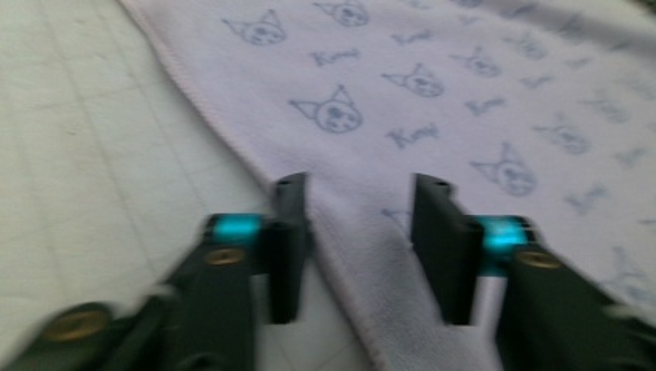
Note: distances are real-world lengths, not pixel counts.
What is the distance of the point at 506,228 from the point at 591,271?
0.072 meters

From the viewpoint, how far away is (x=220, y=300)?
0.177 feet

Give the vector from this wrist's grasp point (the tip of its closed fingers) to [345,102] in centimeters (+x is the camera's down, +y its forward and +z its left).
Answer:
(-4.4, 3.4, 0.2)

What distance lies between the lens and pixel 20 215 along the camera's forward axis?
9.5cm

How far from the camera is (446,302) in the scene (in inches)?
3.07

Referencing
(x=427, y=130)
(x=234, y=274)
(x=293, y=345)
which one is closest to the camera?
(x=234, y=274)

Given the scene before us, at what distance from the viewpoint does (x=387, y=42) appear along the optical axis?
187mm

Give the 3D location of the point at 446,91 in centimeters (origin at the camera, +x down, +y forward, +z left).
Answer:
(-4.9, 17.5, -6.1)

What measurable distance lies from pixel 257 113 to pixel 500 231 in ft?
0.296

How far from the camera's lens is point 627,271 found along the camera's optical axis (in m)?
0.124

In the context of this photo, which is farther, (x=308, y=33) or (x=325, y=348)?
(x=308, y=33)

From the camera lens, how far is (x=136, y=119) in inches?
4.83

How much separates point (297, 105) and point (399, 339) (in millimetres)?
93

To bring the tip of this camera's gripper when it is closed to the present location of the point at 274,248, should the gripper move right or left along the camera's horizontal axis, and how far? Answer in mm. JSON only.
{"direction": "left", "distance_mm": 21}

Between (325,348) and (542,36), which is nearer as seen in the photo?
(325,348)

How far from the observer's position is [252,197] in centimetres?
11.4

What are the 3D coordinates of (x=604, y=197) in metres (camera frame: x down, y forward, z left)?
(0.005, 0.158, -0.131)

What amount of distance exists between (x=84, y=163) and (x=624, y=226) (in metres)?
0.213

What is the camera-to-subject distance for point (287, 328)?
0.094 m

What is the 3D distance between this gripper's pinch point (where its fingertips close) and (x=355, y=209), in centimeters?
0.9

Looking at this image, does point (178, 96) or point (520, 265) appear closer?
point (520, 265)

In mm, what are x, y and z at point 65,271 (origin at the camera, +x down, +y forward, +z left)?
(23, 90, 71)

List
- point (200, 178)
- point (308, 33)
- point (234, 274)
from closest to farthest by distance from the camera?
point (234, 274)
point (200, 178)
point (308, 33)

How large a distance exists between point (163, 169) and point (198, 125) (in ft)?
0.075

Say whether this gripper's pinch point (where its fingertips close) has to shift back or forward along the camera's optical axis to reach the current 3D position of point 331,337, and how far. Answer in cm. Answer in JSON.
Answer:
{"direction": "back", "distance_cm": 1.7}

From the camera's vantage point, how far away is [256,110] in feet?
0.414

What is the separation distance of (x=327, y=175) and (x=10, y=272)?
0.090 meters
